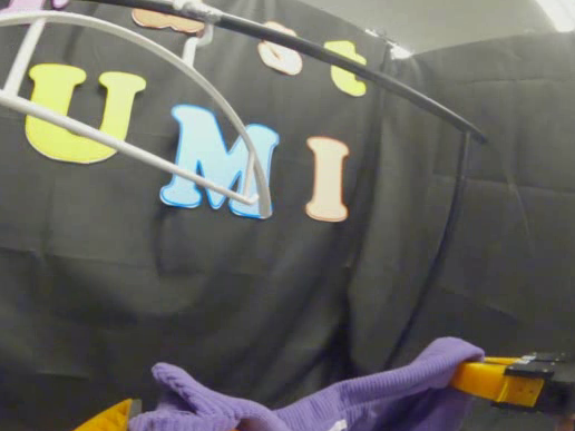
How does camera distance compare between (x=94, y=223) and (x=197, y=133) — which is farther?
(x=197, y=133)

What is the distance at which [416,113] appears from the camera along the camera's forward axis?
1.16 m

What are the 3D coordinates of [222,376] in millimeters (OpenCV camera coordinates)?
(-148, 520, 912)

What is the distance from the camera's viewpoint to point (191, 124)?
0.92 meters

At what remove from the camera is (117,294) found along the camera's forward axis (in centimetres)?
75.4

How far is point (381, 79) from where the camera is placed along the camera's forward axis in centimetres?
39.4

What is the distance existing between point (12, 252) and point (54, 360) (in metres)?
0.34

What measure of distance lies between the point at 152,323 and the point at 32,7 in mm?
1122

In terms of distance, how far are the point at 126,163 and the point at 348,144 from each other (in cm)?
76.3

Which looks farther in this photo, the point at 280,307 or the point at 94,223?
the point at 280,307

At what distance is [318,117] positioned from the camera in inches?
45.95

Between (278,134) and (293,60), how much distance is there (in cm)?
34.7

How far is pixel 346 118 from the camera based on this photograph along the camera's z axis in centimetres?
123.3

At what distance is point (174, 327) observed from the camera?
0.82 m

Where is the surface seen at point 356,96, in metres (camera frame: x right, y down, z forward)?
(0.288, -0.482, 1.251)

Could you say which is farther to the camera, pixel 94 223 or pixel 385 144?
pixel 385 144

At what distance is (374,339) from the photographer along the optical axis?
103.1cm
